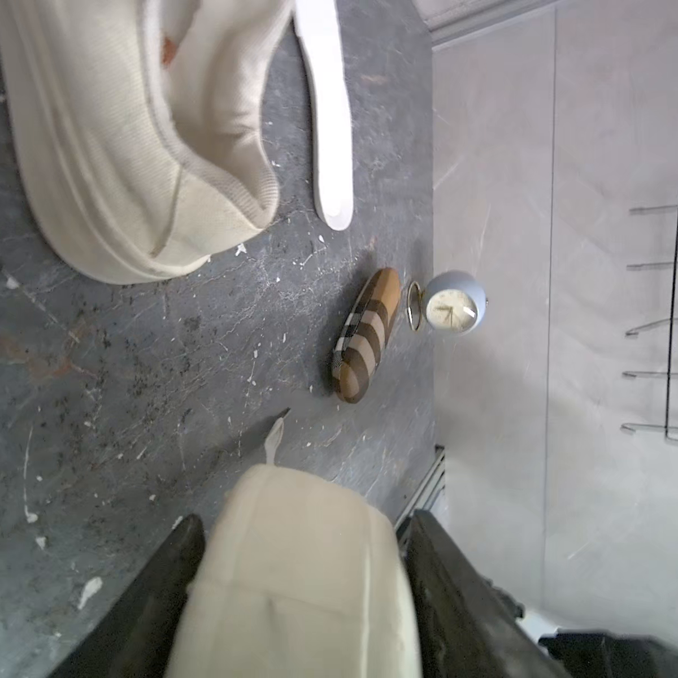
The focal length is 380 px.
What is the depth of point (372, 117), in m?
0.446
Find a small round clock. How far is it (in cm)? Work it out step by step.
Pixel: (450, 302)
Endpoints: (446, 272), (446, 333)
Size in pixels = 333 − 272 = 61 px
Physical size ≈ 8.5 cm
Distance = focal length × physical size ÷ size in pixels = 380 × 8.5 ÷ 61 = 53.0 cm
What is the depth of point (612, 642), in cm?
17.1
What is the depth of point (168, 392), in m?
0.219
